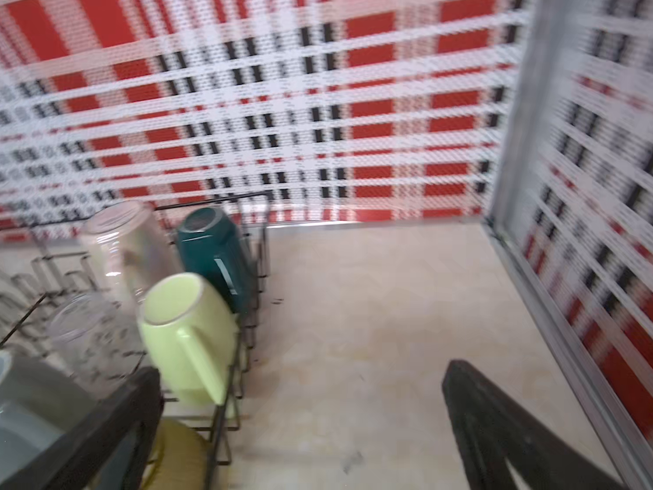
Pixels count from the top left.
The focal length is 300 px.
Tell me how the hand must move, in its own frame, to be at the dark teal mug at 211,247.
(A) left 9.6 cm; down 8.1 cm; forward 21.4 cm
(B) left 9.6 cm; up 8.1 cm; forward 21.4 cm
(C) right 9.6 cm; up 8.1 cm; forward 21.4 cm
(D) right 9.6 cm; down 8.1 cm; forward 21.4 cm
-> A
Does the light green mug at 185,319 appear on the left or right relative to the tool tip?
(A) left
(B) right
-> A
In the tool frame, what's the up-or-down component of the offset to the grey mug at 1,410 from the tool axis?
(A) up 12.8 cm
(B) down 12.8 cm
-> B
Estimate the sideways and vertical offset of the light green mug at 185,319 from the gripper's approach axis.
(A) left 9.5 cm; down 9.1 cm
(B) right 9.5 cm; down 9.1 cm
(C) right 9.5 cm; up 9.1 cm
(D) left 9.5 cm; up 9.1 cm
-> A
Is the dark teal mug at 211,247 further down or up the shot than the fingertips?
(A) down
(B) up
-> B
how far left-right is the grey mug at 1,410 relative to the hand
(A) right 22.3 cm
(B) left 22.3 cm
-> B
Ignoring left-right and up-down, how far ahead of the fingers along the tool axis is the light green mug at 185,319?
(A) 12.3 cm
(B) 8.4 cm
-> A
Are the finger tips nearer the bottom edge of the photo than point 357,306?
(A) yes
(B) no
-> A
